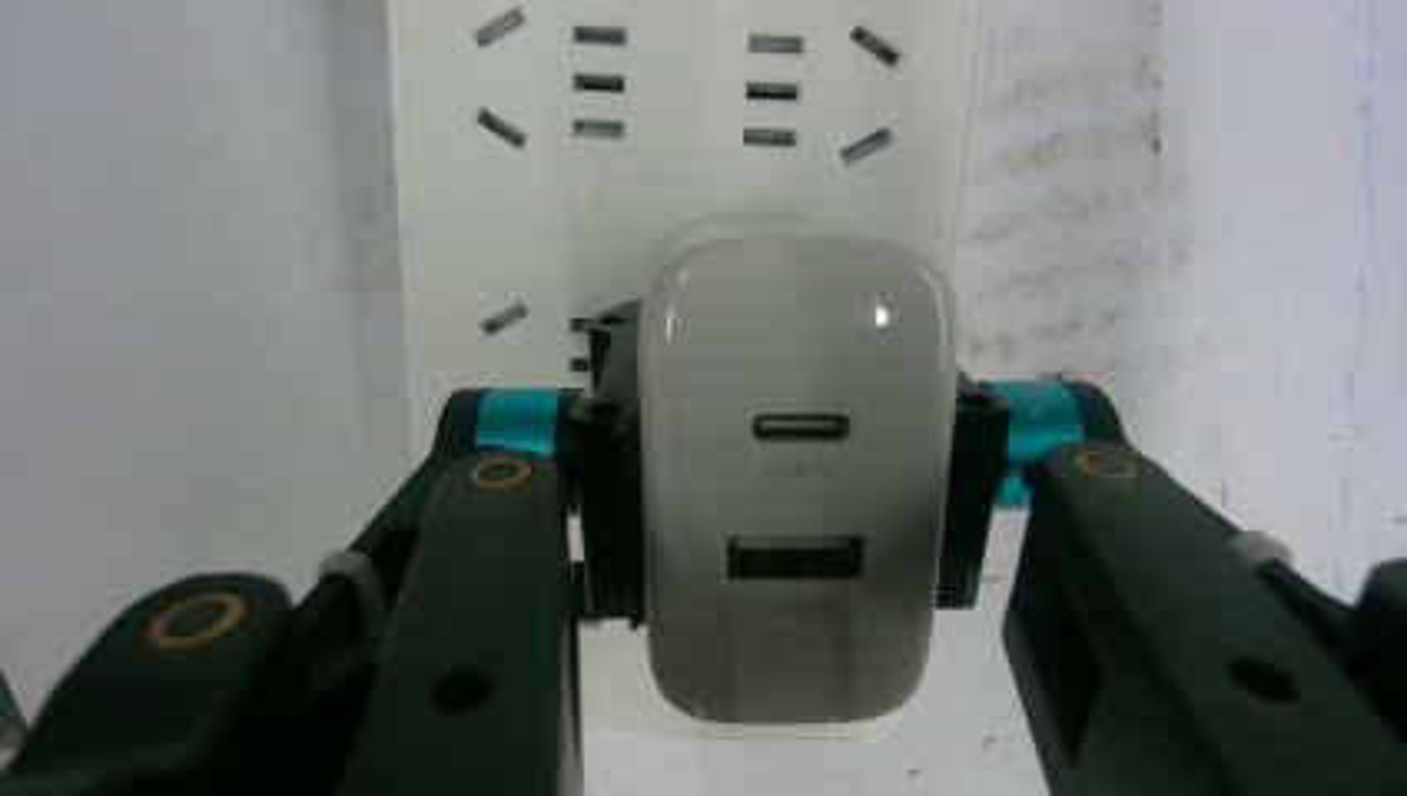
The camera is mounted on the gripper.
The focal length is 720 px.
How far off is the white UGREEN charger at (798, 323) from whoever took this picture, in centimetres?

Approx. 5.7 cm

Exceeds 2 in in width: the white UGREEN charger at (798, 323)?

No

